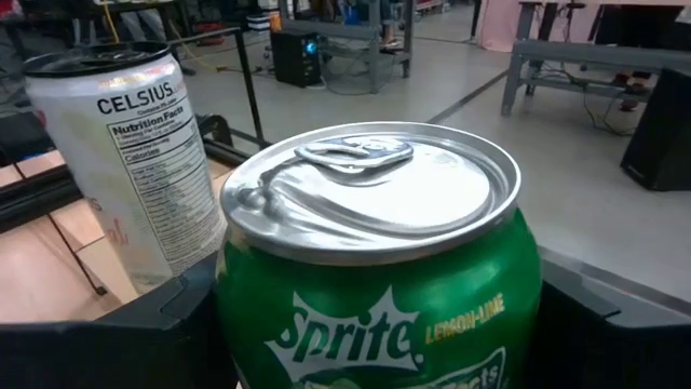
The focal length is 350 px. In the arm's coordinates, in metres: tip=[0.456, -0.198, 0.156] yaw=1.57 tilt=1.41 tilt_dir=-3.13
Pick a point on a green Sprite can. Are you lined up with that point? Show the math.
Green Sprite can: pixel (380, 281)
Spot straight below the gripper: (379, 253)
Gap right in the image ≈ -0.003 m
Gap up in the image ≈ -0.049 m
Image right, in the arm's axes = (cos(yaw), sin(yaw)) = (cos(1.57), sin(1.57)) = (0.001, 1.000)
Image up, in the arm's axes = (-sin(yaw), cos(yaw)) = (-1.000, 0.001)
Move = gap right · image right + gap up · image up = -0.003 · (0.001, 1.000) + (-0.049) · (-1.000, 0.001) = (0.049, -0.003) m
New position = tip + move = (0.456, -0.198) + (0.049, -0.003) = (0.505, -0.201) m
Distance to move = √(0.049² + (-0.003)²) = 0.049 m
Lined up (within 0.02 m)? 0.049 ≥ 0.02, so no
